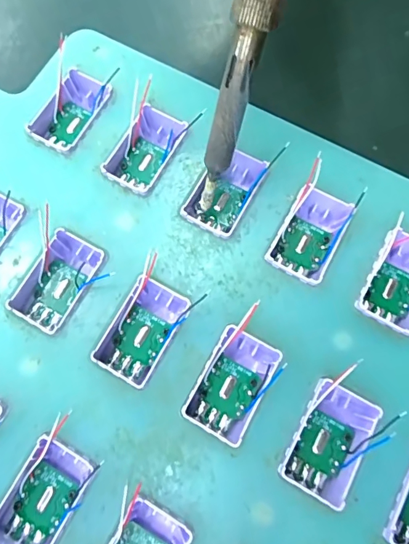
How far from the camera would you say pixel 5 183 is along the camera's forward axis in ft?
0.48

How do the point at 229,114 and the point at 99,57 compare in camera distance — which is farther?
the point at 99,57

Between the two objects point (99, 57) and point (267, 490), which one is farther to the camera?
point (99, 57)

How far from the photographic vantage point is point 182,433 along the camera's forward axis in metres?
0.13

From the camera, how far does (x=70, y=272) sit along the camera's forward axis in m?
0.15

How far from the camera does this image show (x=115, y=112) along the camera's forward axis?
15.5 cm

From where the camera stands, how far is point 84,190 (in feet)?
0.48

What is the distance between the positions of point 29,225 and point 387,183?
123 mm

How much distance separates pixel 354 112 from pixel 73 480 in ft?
0.60

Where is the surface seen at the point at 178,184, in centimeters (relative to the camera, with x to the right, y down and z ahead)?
(-0.9, -3.1, 14.8)

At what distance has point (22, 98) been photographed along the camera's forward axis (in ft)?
0.51

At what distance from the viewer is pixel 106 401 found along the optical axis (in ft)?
0.42

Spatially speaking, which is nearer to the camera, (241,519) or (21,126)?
(241,519)

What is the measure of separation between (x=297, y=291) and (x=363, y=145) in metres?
0.09

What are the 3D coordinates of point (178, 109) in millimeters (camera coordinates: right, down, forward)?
(-10, -60, 156)

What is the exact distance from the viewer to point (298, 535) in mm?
124

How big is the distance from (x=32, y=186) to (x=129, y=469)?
9.6cm

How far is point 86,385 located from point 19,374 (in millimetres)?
21

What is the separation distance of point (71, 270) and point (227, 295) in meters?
0.05

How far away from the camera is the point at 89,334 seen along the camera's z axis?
0.13 meters

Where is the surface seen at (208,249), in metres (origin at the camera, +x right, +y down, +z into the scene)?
(0.001, -0.008, 0.144)
